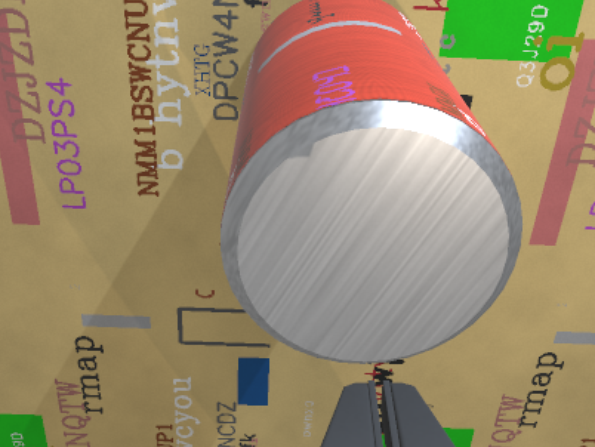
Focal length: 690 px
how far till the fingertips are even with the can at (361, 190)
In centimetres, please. To be level with the can at (361, 190), the gripper must still advance 5.5 centimetres.
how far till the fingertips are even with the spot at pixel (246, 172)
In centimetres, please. To be level with the spot at pixel (246, 172), the gripper must still advance 5.8 centimetres.
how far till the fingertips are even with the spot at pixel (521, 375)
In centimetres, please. To be level with the spot at pixel (521, 375), the gripper must still advance 17.6 centimetres.
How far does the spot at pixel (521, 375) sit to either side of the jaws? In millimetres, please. Compared with the fingertips, the spot at pixel (521, 375) sits off to the side by 94 millimetres to the right.
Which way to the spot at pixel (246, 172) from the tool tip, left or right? Relative to my fingers, the spot at pixel (246, 172) is on my left.
